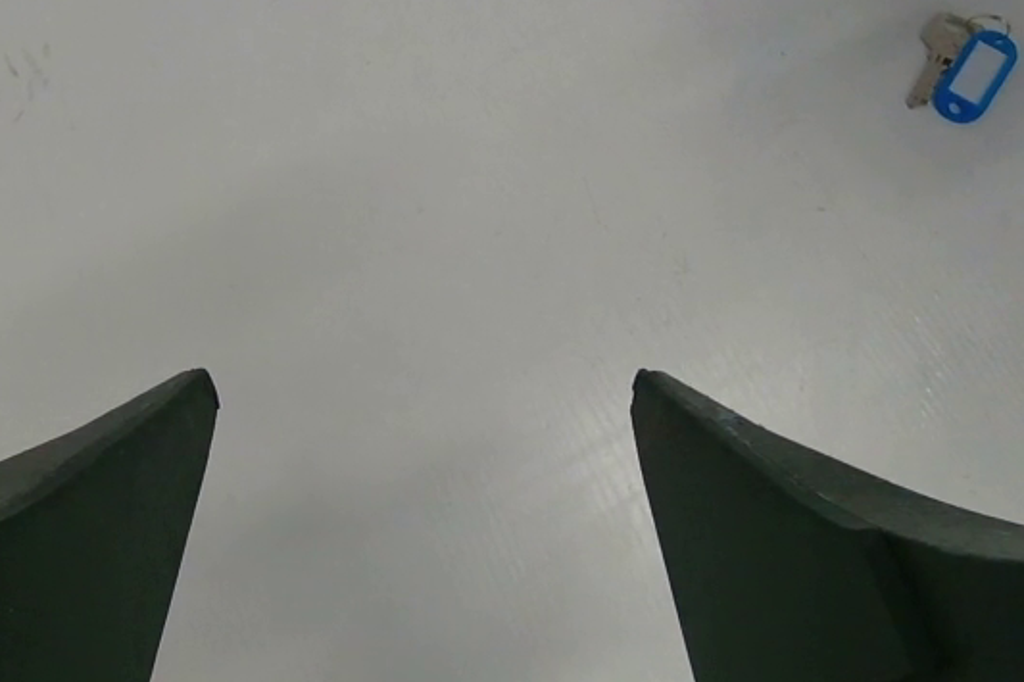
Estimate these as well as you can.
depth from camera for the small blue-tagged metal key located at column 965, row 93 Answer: 336 millimeters.
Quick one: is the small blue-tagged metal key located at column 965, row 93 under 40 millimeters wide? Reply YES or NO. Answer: YES.
